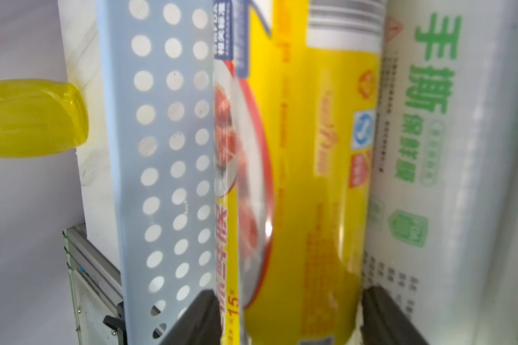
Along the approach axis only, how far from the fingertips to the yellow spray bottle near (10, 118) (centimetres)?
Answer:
22.7 cm or so.
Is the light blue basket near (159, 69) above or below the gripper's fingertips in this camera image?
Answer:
In the camera image, the light blue basket near (159, 69) is above the gripper's fingertips.
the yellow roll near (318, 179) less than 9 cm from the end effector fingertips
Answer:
yes
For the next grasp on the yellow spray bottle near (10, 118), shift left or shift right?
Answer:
Looks like left.
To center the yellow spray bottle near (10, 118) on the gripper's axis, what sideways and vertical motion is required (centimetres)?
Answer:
The gripper should go 31.0 cm to the left and 3.0 cm down.
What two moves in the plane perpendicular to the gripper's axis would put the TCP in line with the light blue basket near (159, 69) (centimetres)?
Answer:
In the end effector's frame, pointing the fingers straight at the light blue basket near (159, 69) calls for a shift of 6.6 cm to the left and 5.4 cm up.
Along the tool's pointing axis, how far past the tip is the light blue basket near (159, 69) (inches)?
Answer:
Close to 3.2 in.
